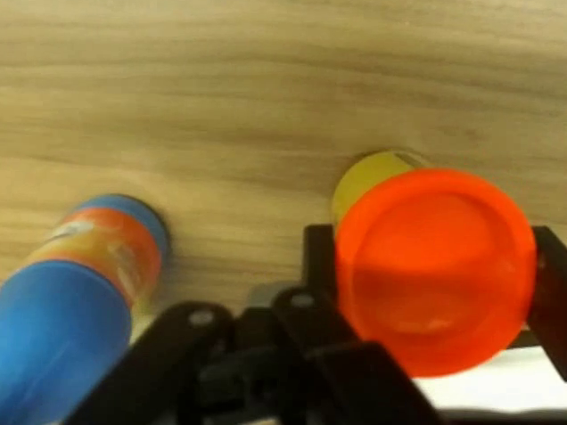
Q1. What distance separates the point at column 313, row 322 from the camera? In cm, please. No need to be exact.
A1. 12 cm

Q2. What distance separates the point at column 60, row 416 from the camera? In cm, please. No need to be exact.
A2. 14 cm

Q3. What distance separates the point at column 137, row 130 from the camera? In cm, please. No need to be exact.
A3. 20 cm

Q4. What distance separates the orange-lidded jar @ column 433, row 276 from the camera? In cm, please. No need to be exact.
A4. 16 cm

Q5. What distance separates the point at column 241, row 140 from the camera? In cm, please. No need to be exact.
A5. 20 cm

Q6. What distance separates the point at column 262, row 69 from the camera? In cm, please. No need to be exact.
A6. 19 cm

